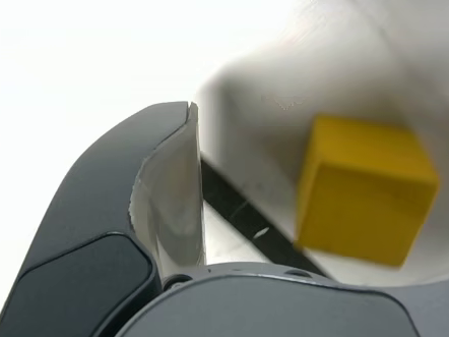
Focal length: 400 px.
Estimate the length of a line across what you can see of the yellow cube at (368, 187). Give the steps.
Actual size ≈ 5.3 cm
Endpoints: (354, 256), (381, 126)
Apparent size = √((381 − 354)² + (256 − 126)²) = 133 px
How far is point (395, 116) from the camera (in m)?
0.16
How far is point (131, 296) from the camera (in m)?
0.06
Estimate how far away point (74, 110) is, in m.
0.20
